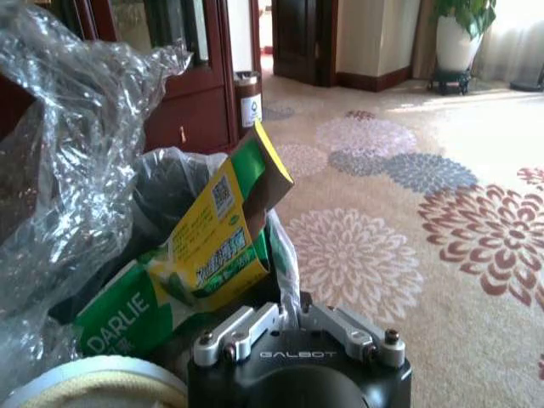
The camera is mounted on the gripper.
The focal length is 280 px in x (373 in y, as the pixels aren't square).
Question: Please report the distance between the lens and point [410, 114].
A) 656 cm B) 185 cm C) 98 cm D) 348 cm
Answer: B) 185 cm

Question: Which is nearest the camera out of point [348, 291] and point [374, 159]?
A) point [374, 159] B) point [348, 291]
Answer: B) point [348, 291]

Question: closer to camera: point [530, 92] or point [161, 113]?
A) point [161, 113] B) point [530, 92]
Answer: A) point [161, 113]

